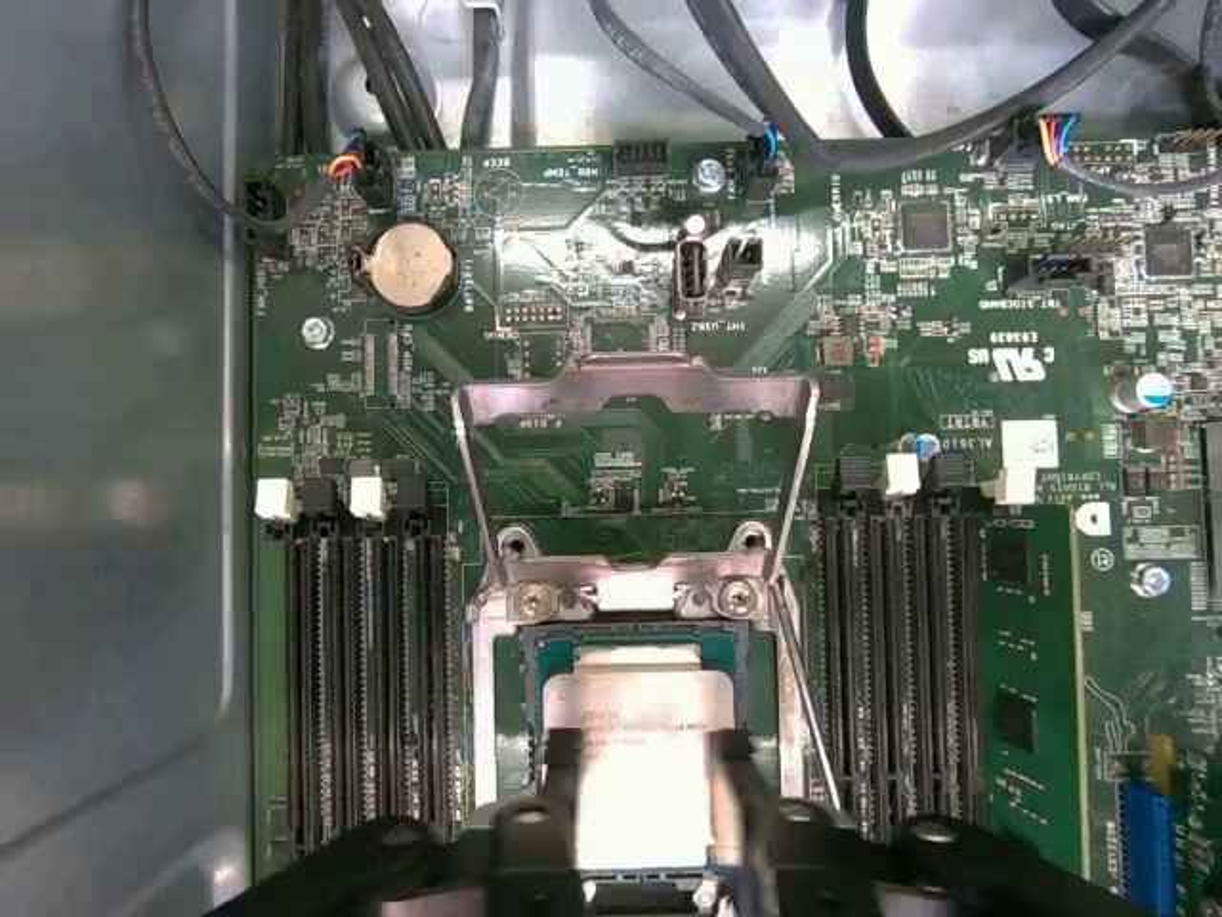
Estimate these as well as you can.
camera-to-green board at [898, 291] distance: 18.0 cm
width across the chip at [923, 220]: 1.1 cm
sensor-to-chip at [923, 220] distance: 18.0 cm
